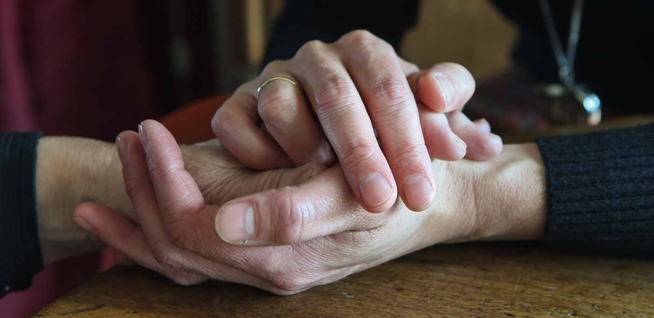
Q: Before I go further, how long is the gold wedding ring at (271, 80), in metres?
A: 0.018 metres.
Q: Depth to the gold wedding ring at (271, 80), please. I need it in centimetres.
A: I'd say 34.5 centimetres.
